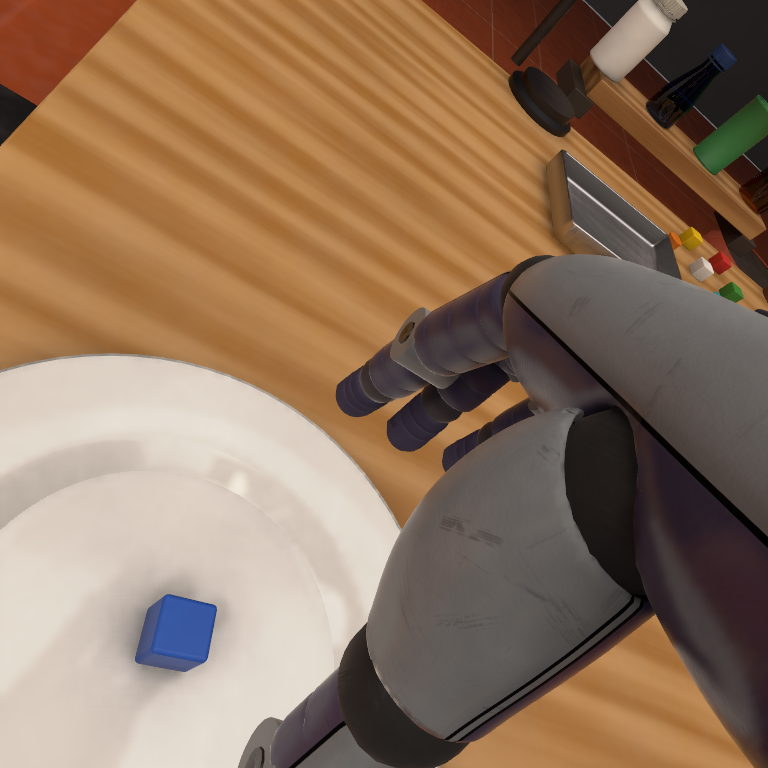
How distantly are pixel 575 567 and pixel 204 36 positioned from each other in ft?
1.74

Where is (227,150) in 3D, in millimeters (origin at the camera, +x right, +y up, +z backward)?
(-107, 160, -440)

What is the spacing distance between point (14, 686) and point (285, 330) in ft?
0.74

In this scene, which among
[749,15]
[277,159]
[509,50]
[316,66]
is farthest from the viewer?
[749,15]

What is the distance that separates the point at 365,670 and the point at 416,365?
3.67 inches

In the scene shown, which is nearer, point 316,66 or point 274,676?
point 274,676

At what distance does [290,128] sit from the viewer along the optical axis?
1.634 feet

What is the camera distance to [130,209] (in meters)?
0.36

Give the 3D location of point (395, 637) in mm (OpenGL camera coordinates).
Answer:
(2, -37, -94)

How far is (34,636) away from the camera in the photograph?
0.762 feet

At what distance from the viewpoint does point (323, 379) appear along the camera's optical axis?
0.39 meters

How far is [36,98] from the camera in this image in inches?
52.81

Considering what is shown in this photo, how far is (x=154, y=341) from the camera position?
33.0 cm

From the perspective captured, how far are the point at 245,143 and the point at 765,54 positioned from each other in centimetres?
650.9

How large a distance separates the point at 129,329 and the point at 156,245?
63mm

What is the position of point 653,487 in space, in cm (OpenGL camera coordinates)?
(3.0, -1.1, -7.1)

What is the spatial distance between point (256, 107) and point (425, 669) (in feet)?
1.57

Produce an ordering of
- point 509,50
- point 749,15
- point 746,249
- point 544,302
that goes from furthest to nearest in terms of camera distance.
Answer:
point 749,15
point 509,50
point 746,249
point 544,302

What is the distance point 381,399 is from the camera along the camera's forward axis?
8.04 inches

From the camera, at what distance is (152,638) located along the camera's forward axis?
0.777 feet

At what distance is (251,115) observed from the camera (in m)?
0.48

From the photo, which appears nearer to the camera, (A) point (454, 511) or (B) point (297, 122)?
(A) point (454, 511)

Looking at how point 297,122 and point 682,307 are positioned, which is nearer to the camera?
point 682,307
